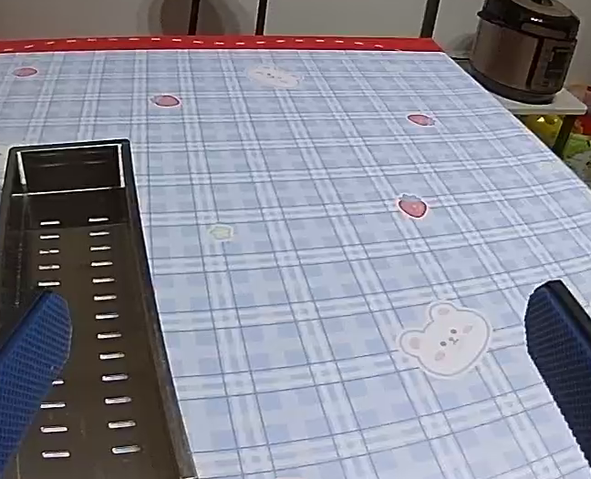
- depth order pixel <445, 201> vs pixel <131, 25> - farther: pixel <131, 25>
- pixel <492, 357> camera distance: 34.7 centimetres
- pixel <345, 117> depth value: 57.0 centimetres
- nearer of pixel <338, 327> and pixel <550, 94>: pixel <338, 327>
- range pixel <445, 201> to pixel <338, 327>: 17.6 centimetres
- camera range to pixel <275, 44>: 69.7 centimetres
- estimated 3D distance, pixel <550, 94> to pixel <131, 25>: 112.8 centimetres
